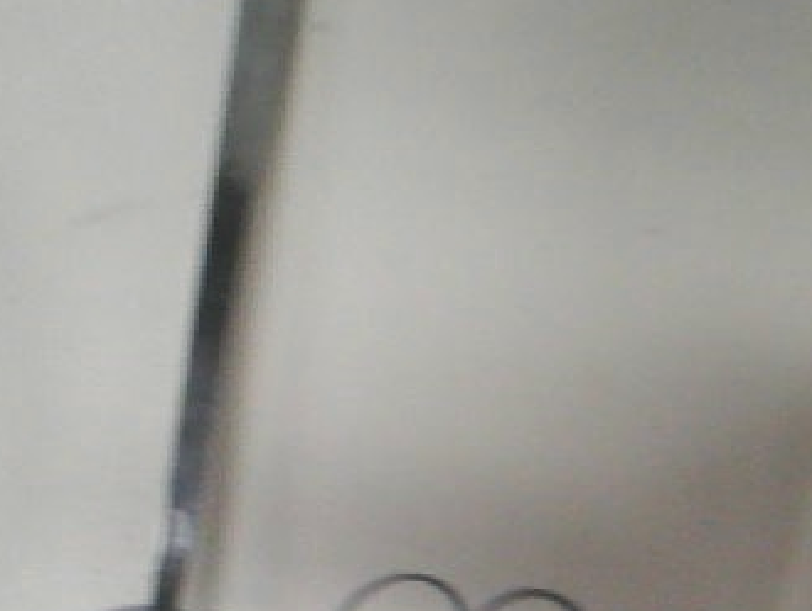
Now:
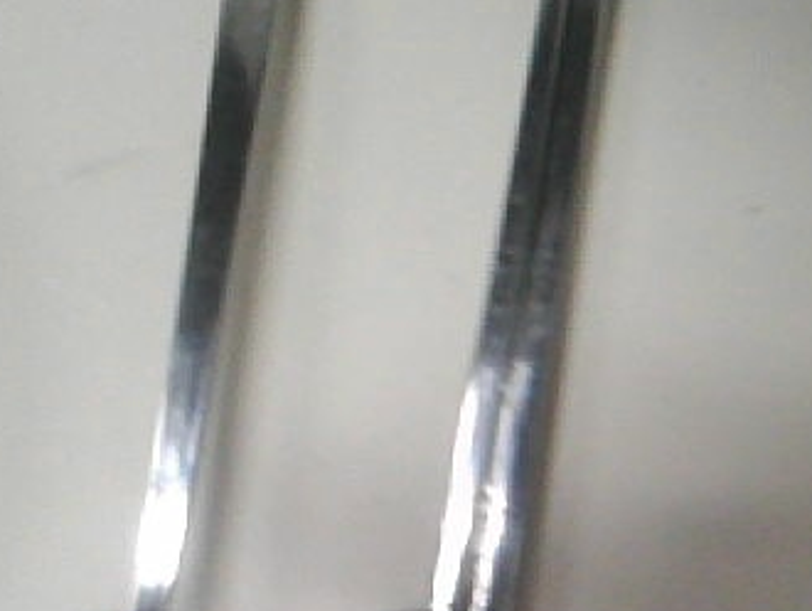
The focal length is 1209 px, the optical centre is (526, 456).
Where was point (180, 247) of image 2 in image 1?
[175, 280]
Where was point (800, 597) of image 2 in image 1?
[709, 536]
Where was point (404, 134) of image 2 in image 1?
[368, 179]
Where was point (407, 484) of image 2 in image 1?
[382, 469]
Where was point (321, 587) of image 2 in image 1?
[310, 565]
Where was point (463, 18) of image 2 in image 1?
[413, 86]
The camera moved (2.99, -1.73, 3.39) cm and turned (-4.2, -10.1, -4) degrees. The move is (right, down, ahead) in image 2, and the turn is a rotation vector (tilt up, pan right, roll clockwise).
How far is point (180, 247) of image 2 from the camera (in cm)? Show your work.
Match in image 1: (175, 280)
Lens distortion: small
Without the rotation = (175, 280) rotated by (4.2, 10.1, 4) degrees = (409, 179)
Disparity in x = 409 - 180 = 229 px
Pixels from centre = 409 - 526 = -117 px
Depth = (focal length * move right - pixels from centre * move ahead) / disparity = (1209 * 2.99 - (-117) * 3.39) / 229 = (3614.91 - (-396.63)) / 229 = 4011.54 / 229 = 17.5 cm
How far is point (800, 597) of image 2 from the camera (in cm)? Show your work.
Match in image 1: (709, 536)
Lens distortion: small
Without the rotation = (709, 536) rotated by (4.2, 10.1, 4) degrees = (931, 469)
Disparity in x = 931 - 800 = 131 px
Pixels from centre = 931 - 526 = 405 px
Depth = (focal length * move right - pixels from centre * move ahead) / disparity = (1209 * 2.99 - 405 * 3.39) / 131 = (3614.91 - 1372.95) / 131 = 2241.96 / 131 = 17.1 cm
